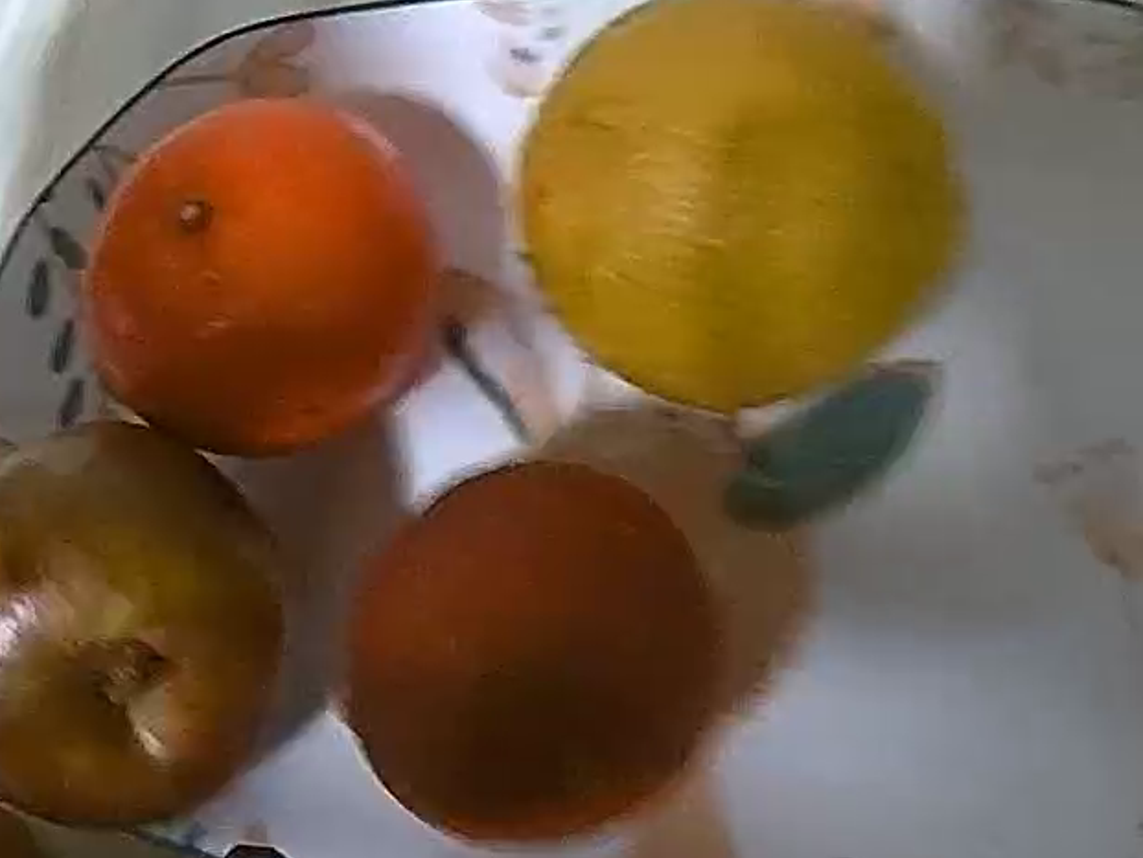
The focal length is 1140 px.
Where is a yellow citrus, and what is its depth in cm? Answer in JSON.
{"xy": [742, 197], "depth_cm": 13.6}
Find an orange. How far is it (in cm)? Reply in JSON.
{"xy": [262, 280], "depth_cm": 15.9}
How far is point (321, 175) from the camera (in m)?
0.16
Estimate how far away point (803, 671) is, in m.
0.18
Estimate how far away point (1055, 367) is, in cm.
18.1
